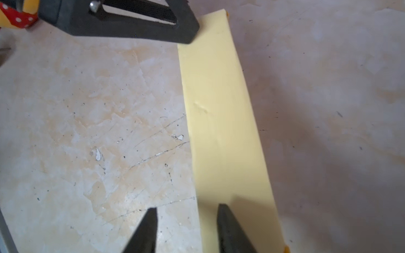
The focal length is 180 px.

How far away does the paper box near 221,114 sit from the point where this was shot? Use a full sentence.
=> The z-distance from the camera to the paper box near 221,114 is 0.115 m.
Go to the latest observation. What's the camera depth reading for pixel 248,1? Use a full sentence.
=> The range from the camera to pixel 248,1 is 0.254 m.
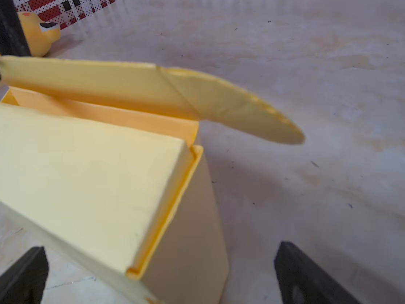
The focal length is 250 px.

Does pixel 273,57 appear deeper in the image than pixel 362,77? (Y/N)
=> Y
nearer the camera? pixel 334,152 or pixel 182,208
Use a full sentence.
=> Between pixel 182,208 and pixel 334,152, the nearer to the camera turns out to be pixel 182,208.
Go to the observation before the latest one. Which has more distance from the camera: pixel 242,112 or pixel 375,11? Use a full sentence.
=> Of pixel 375,11 and pixel 242,112, the one farther from the camera is pixel 375,11.
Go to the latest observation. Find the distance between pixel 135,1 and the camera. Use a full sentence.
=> From where the picture was taken, pixel 135,1 is about 0.578 m away.
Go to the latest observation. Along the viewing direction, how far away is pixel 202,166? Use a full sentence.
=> The scene depth at pixel 202,166 is 0.085 m.
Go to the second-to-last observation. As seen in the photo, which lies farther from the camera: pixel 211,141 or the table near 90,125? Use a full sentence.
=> Between pixel 211,141 and the table near 90,125, the greater distance from the camera belongs to the table near 90,125.
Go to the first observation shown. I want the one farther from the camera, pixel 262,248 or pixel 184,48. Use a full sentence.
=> Comparing pixel 184,48 and pixel 262,248, the more distant object is pixel 184,48.
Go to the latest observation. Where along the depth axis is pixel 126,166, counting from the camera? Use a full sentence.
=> Pixel 126,166 appears at a camera distance of 0.076 m.
